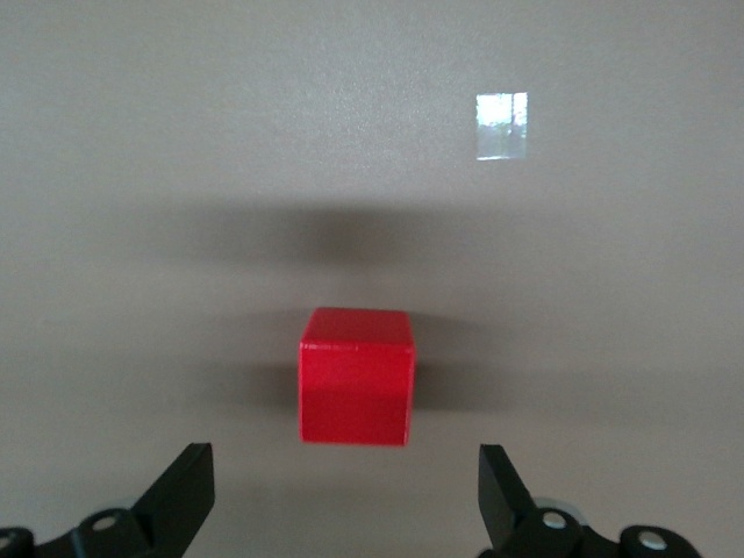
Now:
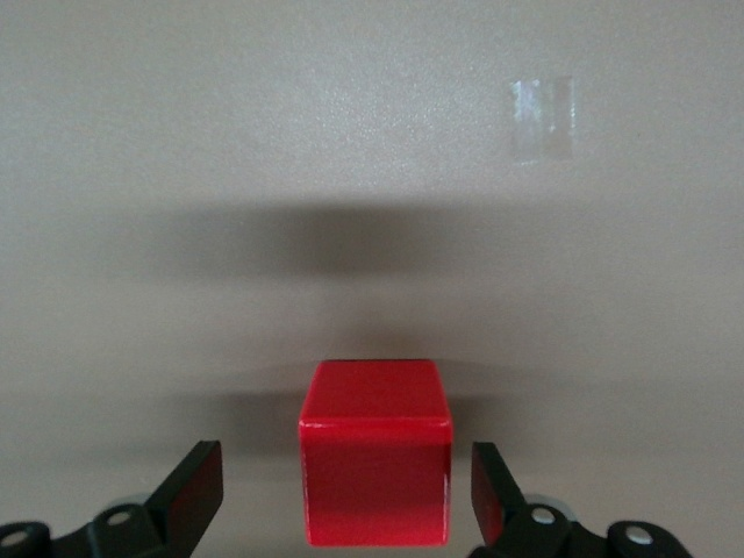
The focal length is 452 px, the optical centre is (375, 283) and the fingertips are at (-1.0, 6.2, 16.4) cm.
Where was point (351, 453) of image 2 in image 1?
[337, 369]
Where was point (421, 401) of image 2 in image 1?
[393, 336]
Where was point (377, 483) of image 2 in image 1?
[356, 393]
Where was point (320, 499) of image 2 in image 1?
[312, 404]
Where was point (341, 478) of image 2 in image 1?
[329, 388]
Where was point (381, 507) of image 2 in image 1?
[359, 412]
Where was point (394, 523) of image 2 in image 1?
[368, 426]
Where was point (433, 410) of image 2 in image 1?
[402, 341]
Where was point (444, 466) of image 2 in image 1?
[408, 382]
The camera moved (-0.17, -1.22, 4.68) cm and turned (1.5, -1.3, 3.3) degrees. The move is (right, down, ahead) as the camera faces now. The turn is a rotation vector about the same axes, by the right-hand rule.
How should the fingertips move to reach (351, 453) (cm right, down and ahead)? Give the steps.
Same point in image 1: (337, 369)
Lens distortion: small
Corrected for the turn = (337, 369) rotated by (-1.5, 1.3, -3.3) degrees = (352, 383)
Disparity in y = 383 - 453 = -70 px
Pixels from centre = 383 - 283 = 100 px
Depth = (focal length * move down - pixels from centre * move ahead) / disparity = (452 * (-1.22) - 100 * 4.68) / (-70) = (-551.44 - 468) / (-70) = -1019.44 / (-70) = 14.6 cm
Right of the camera = (x - centre x) * depth / focal length = (351 - 375) * 14.6 / 452 = -0.8 cm
Down from the camera = (y - centre y) * depth / focal length = (453 - 283) * 14.6 / 452 = 5.5 cm
From the fingertips = (right, down, depth) - fingertips = (-0.8, 5.5, 14.6) - (-1.0, 6.2, 16.4) = (0.2, -0.7, -1.8) cm
If I closed now, would that point be between the fingertips? yes
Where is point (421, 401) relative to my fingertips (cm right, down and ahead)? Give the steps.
Same point in image 1: (393, 336)
Lens distortion: small
Corrected for the turn = (393, 336) rotated by (-1.5, 1.3, -3.3) degrees = (407, 347)
Disparity in y = 347 - 401 = -54 px
Pixels from centre = 347 - 283 = 64 px
Depth = (focal length * move down - pixels from centre * move ahead) / disparity = (452 * (-1.22) - 64 * 4.68) / (-54) = (-551.44 - 299.52) / (-54) = -850.96 / (-54) = 15.8 cm
Right of the camera = (x - centre x) * depth / focal length = (421 - 375) * 15.8 / 452 = 1.6 cm
Down from the camera = (y - centre y) * depth / focal length = (401 - 283) * 15.8 / 452 = 4.1 cm
From the fingertips = (right, down, depth) - fingertips = (1.6, 4.1, 15.8) - (-1.0, 6.2, 16.4) = (2.6, -2.1, -0.6) cm
If I closed now, would that point be between the fingertips? no
